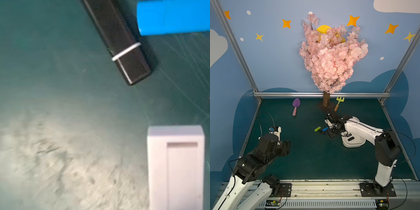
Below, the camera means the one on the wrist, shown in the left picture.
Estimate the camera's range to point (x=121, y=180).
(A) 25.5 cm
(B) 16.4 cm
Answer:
(B)
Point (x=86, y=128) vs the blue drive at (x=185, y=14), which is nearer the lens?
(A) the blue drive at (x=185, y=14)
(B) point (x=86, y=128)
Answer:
(A)
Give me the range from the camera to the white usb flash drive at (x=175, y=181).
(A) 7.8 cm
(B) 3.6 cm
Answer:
(A)
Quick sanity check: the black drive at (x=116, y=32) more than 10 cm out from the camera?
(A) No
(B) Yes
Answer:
(B)
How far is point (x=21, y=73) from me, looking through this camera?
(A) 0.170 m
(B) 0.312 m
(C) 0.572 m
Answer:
(A)
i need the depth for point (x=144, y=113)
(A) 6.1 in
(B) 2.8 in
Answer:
(A)
